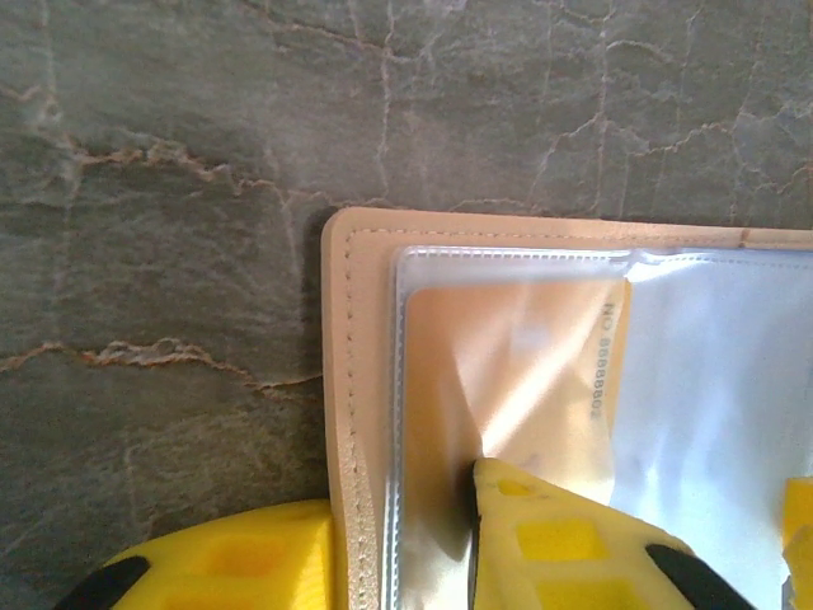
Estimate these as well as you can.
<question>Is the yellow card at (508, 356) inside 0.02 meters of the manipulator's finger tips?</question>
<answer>nope</answer>
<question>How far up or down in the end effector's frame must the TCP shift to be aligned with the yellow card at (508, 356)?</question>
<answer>0.023 meters up</answer>
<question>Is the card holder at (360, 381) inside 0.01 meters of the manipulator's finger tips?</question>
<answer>nope</answer>
